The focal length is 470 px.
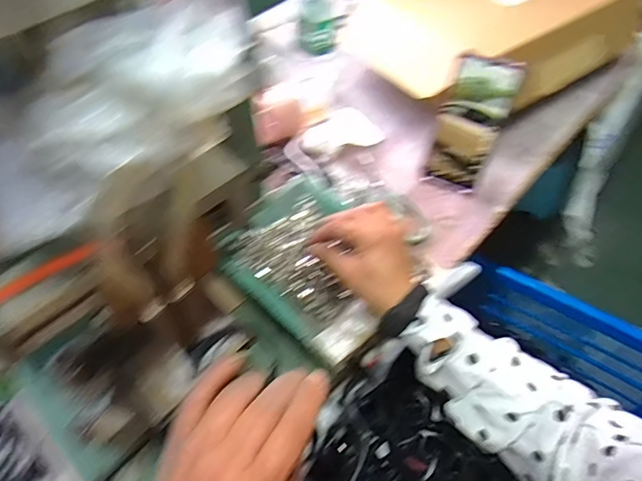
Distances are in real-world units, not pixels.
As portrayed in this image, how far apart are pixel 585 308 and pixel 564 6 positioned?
1.918 ft

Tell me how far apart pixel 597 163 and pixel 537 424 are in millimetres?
651

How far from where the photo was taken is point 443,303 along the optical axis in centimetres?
42.5

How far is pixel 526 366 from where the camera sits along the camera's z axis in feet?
1.300

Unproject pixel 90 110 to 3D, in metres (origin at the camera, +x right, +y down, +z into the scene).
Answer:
(-0.066, -0.037, 0.134)

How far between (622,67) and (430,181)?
47.4 cm

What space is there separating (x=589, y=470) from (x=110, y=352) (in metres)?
0.343

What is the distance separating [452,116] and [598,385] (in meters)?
0.810

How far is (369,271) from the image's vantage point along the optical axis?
1.380 feet

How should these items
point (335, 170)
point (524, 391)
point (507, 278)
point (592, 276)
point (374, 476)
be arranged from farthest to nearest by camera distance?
point (592, 276) > point (507, 278) > point (335, 170) > point (374, 476) > point (524, 391)

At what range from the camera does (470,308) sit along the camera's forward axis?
1.109 m

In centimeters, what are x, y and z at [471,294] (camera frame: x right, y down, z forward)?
(34.7, 12.5, 108.2)

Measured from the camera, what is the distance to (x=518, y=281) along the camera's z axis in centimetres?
96.3

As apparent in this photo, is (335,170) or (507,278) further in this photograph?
(507,278)

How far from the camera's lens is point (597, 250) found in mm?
1481

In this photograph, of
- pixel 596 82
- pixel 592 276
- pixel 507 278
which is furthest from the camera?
pixel 592 276

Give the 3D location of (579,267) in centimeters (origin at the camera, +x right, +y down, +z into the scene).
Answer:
(82.8, 8.7, 150.9)

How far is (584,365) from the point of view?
1045 millimetres

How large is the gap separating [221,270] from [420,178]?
0.315 meters

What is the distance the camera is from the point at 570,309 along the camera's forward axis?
941 millimetres

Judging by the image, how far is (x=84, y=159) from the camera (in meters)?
0.128

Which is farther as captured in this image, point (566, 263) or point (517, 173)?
point (566, 263)
